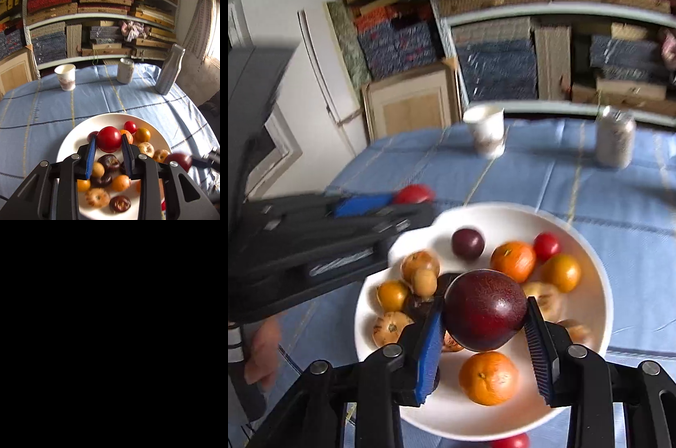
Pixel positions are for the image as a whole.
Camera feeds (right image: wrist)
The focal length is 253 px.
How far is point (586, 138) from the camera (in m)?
0.43
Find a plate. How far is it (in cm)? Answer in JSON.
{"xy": [603, 289], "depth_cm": 20.8}
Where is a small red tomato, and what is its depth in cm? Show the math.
Position in the image: (547, 246)
Opposite edges: (534, 250), (559, 242)
Size in the image = sqrt((559 - 534)^2 + (250 - 242)^2) = 26 px
Physical size: about 2.7 cm
Depth = focal length * physical size / size in the image = 253 * 2.7 / 26 = 26.3 cm
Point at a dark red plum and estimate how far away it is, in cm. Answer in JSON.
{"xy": [484, 315], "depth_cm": 10.1}
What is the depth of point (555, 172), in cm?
38.8
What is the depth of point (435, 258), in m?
0.27
